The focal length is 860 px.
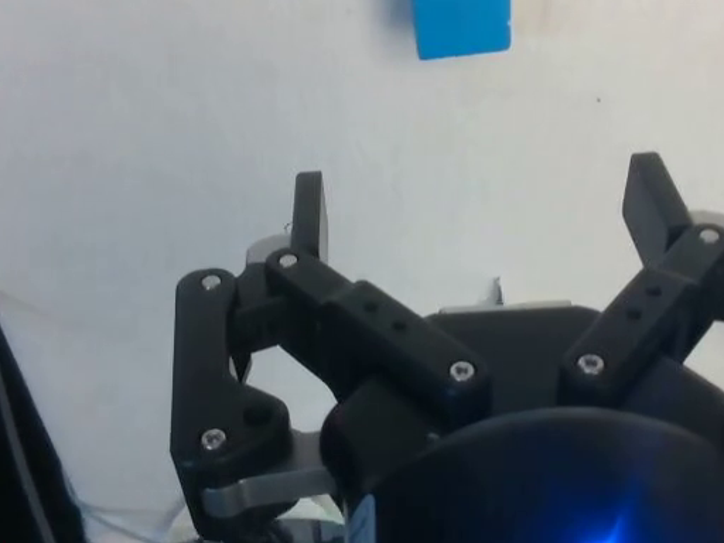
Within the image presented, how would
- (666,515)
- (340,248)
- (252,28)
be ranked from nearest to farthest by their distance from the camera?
(666,515) < (252,28) < (340,248)

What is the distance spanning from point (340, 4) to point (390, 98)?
0.214ft

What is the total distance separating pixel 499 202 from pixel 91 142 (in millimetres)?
268

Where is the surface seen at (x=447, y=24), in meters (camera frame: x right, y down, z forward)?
(0.044, -0.126, 0.448)

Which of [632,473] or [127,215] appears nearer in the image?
[632,473]

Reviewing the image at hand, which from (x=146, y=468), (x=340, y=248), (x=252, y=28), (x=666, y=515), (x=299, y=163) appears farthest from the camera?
(x=146, y=468)

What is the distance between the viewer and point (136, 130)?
0.547 m

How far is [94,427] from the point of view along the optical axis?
74.2 cm

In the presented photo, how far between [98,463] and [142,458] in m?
0.040

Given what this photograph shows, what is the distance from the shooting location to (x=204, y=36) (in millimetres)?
504

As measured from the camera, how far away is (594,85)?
20.54 inches

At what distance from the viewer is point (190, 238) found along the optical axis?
603 mm

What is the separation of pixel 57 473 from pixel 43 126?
0.372 m

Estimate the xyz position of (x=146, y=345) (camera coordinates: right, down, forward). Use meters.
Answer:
(-0.169, 0.058, 0.675)

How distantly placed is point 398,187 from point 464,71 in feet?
0.300

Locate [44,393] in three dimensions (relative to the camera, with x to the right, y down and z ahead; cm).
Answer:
(-26.1, 10.1, 71.0)

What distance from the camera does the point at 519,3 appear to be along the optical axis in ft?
1.604

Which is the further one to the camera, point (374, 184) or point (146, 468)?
point (146, 468)

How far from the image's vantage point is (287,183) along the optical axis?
0.572 m

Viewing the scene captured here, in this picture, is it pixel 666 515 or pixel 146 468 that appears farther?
pixel 146 468

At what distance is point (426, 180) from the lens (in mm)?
569

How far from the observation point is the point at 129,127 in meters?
0.545

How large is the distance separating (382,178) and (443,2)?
5.91 inches
